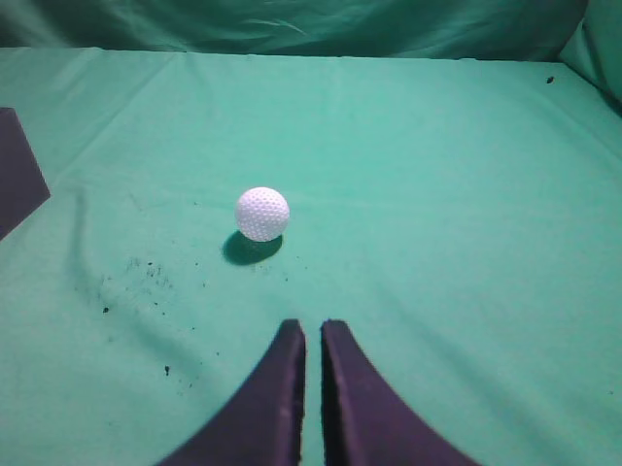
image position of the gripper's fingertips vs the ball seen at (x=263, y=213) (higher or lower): Lower.
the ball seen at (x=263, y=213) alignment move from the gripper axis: Left by 0.03 m / down by 0.06 m.
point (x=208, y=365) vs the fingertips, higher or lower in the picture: Lower.
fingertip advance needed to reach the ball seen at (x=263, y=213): 0.20 m.
